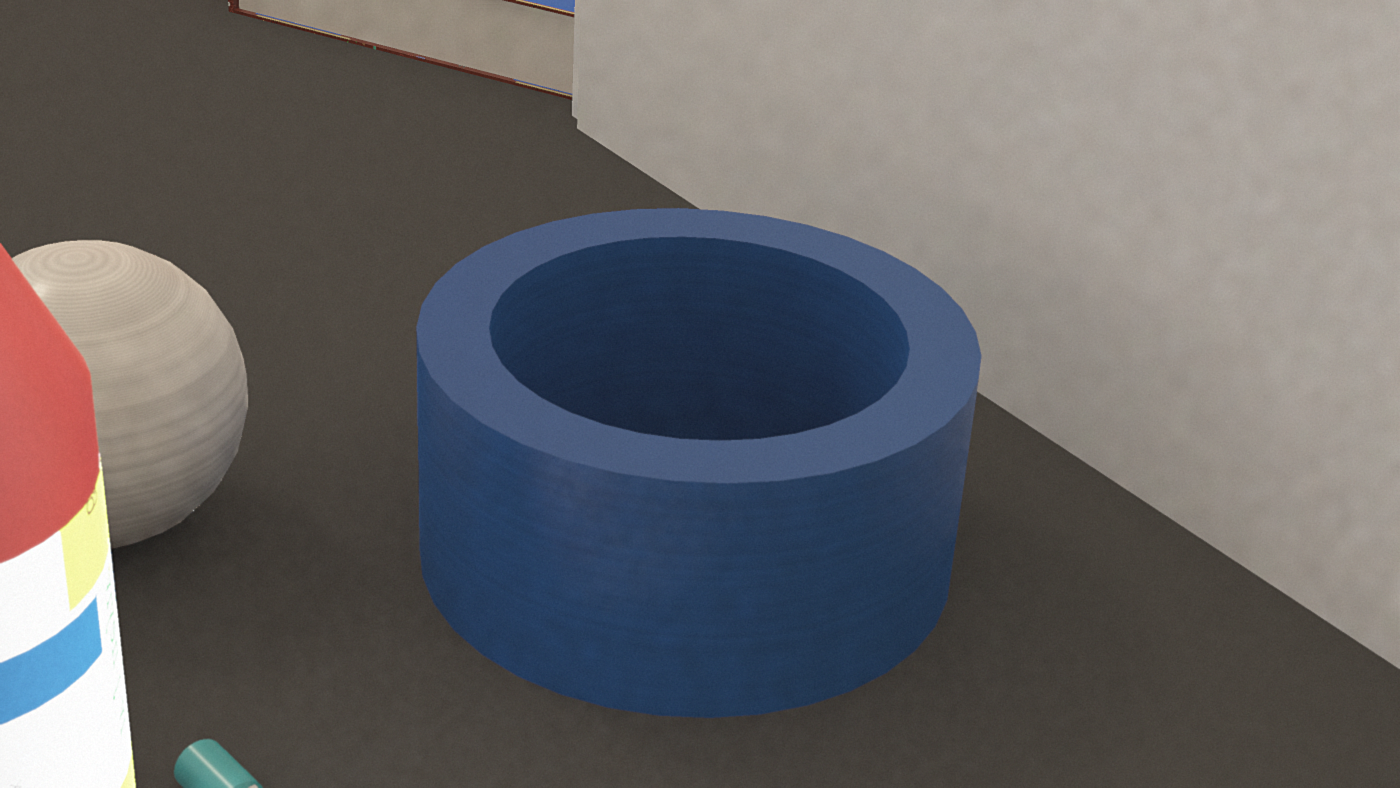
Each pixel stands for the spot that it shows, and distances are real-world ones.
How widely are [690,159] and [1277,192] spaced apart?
0.621 ft

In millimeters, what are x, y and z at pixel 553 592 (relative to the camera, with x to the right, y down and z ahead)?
(-25, 33, 352)

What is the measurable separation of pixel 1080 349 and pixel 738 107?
0.12m

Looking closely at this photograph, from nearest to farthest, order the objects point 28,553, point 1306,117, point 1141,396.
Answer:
1. point 28,553
2. point 1306,117
3. point 1141,396

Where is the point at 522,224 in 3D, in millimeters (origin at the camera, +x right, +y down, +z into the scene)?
(-44, -42, 520)

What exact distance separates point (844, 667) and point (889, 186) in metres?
0.14

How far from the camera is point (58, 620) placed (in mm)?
269

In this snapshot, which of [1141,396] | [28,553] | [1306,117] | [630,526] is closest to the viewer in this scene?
[28,553]

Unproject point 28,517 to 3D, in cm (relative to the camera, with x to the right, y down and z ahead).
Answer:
(-8.3, 1.5, 25.9)

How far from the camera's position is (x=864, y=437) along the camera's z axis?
34.9 centimetres

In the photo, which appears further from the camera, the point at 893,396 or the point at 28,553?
the point at 893,396

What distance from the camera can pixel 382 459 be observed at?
423 mm

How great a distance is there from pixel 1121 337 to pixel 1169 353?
0.50 inches

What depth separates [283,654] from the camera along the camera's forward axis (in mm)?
367

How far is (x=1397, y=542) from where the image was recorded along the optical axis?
37.4 cm

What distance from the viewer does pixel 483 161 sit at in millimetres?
551

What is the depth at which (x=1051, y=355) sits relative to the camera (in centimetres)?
43.8

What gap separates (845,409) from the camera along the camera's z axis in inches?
16.24

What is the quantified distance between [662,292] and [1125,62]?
0.10m

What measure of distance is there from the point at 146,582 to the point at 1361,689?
22.1 centimetres

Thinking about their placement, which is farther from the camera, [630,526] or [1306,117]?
[1306,117]

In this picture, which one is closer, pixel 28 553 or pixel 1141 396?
pixel 28 553

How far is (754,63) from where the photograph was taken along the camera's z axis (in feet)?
1.63
